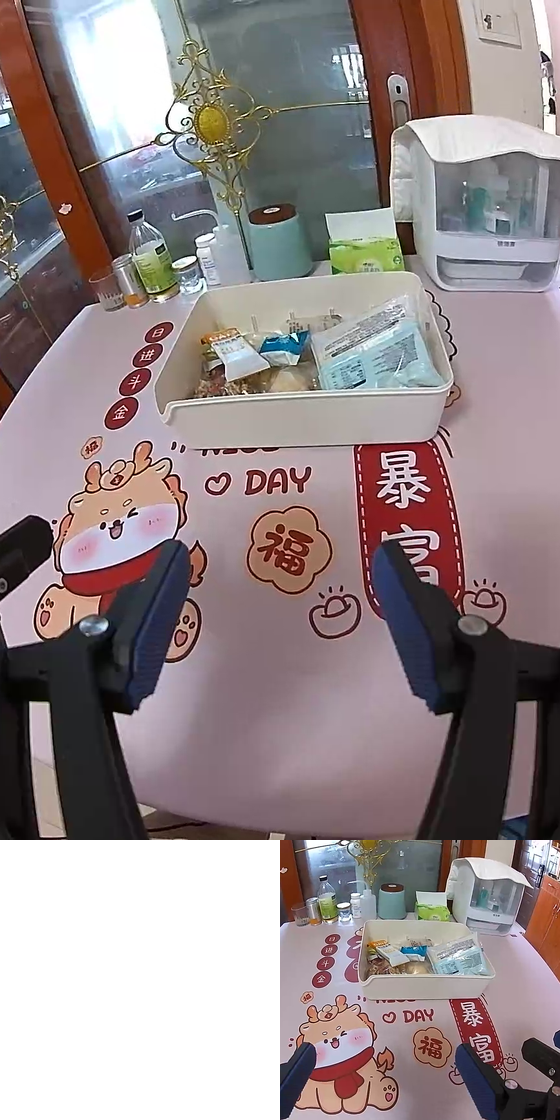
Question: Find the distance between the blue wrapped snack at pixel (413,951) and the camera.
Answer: 45.9 cm.

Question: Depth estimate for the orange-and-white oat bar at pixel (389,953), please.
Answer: 44.8 cm.

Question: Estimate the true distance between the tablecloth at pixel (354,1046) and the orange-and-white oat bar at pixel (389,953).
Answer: 23.6 cm.

